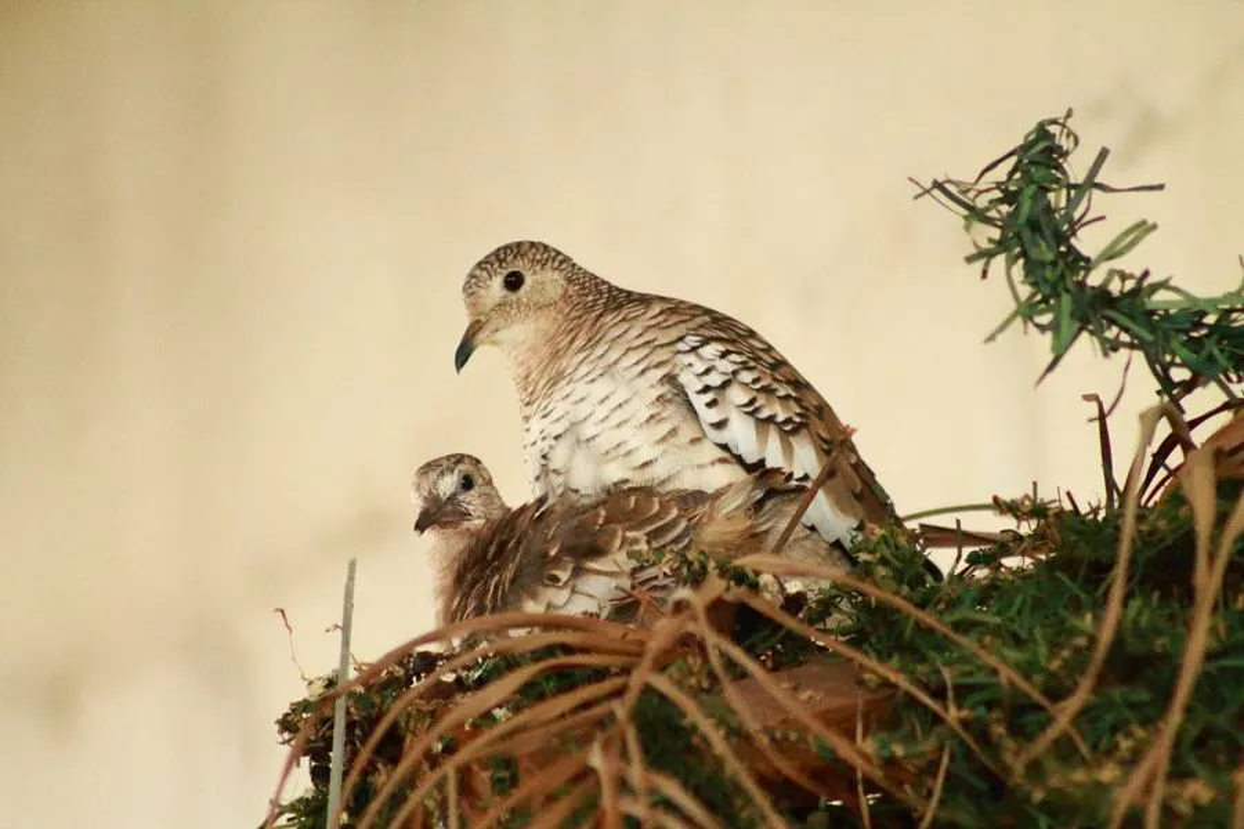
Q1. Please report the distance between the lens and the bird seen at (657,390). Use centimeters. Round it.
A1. Approximately 62 centimetres.

